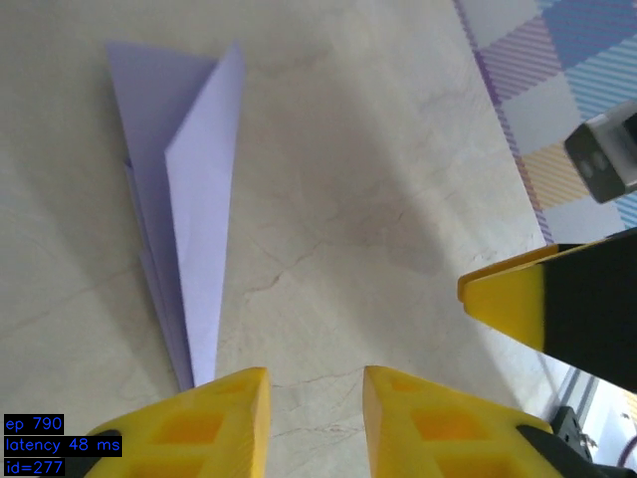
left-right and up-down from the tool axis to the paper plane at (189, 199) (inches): 2.2 left, then 0.5 up
